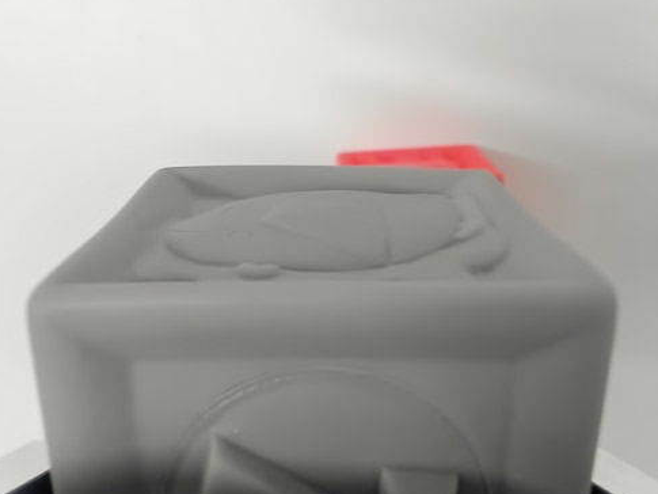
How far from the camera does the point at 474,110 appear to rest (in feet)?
0.863

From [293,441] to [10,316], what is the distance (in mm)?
255

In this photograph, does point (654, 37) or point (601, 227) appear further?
point (601, 227)

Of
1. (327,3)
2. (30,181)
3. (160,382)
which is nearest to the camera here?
(160,382)

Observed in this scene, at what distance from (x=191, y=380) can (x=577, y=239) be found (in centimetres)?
23.9

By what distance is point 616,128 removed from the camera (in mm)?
265

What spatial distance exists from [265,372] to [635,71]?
23.8 centimetres

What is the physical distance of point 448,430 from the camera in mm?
73

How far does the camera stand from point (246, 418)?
7.1 centimetres

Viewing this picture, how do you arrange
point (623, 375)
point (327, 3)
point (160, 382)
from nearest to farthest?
point (160, 382) → point (327, 3) → point (623, 375)

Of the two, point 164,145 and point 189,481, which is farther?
point 164,145

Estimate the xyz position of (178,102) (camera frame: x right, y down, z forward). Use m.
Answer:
(-0.058, -0.056, 0.263)

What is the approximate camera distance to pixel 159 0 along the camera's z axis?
0.824 feet

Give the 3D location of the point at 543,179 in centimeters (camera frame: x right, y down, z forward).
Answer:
(8.5, -2.7, 27.1)

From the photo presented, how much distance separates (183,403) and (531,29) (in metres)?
0.226

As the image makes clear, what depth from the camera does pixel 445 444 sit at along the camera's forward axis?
0.073m

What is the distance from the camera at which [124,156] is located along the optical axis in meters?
0.270

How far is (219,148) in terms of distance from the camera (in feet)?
0.881

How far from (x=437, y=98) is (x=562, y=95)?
4.7 centimetres

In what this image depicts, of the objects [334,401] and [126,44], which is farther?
[126,44]

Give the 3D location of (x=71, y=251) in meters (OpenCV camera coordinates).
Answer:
(-0.105, 0.002, 0.282)

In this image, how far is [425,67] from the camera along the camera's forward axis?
0.258 m

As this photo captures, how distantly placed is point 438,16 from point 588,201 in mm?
94
